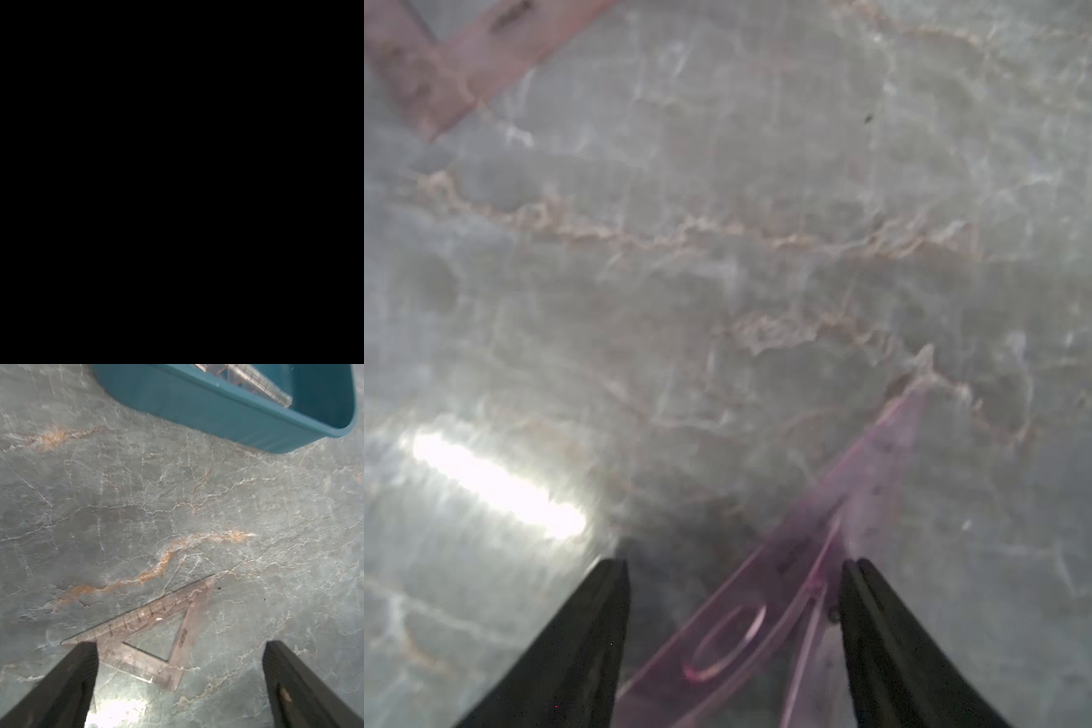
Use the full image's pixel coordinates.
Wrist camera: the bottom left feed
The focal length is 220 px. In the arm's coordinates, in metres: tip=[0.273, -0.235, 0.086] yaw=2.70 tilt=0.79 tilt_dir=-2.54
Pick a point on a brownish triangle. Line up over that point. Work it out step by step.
Brownish triangle: pixel (141, 618)
Spot straight below the gripper: (130, 622)
Gap right in the image ≈ 0.008 m
Gap up in the image ≈ 0.002 m
Image right, in the arm's axes = (cos(yaw), sin(yaw)) = (cos(2.70), sin(2.70)) = (-0.904, 0.427)
Image up, in the arm's axes = (-sin(yaw), cos(yaw)) = (-0.427, -0.904)
Move = gap right × image right + gap up × image up = 0.008 × (-0.904, 0.427) + 0.002 × (-0.427, -0.904) = (-0.008, 0.002) m
New position = tip + move = (0.273, -0.235) + (-0.008, 0.002) = (0.265, -0.233) m
Length of the move = √((-0.008)² + 0.002²) = 0.008 m
Lined up before the move (within 0.02 m)? 0.008 < 0.02, so yes
